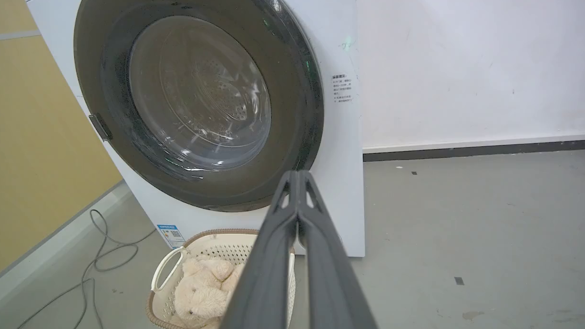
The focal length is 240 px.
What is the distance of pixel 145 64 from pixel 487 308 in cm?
87.8

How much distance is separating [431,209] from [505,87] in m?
0.509

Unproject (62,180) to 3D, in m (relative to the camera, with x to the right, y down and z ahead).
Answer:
(-0.930, 0.064, 0.903)

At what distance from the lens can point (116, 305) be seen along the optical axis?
644 mm

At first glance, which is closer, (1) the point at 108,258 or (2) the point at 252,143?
(2) the point at 252,143

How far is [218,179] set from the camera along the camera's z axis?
0.522 meters

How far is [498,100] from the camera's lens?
31.52 inches

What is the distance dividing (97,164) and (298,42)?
116.0cm

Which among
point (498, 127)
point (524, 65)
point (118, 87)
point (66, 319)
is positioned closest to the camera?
point (118, 87)

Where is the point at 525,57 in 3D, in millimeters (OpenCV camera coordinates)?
(765, -353, 723)

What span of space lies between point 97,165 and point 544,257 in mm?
1608

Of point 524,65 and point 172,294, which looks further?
point 524,65

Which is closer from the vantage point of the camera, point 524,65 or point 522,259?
point 522,259

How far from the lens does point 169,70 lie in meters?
0.465

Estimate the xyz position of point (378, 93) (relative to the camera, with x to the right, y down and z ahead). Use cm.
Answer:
(31.8, -26.3, 86.2)

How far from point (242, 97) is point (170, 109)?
7.09 inches

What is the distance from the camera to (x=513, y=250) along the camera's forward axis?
0.570 m

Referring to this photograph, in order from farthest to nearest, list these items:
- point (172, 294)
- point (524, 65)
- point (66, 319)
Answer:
point (524, 65) > point (66, 319) > point (172, 294)

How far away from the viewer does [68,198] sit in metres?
0.923

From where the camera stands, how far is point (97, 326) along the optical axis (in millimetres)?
596

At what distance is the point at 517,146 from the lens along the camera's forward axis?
86.6cm

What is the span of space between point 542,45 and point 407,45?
42.6 cm

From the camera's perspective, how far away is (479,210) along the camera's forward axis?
700 millimetres
